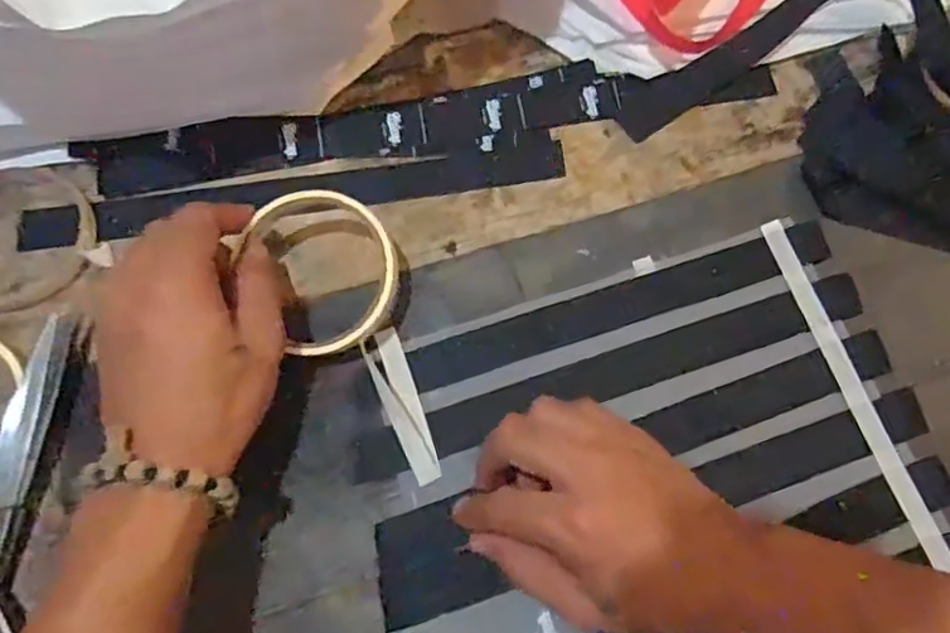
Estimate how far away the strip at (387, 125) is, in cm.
44.2
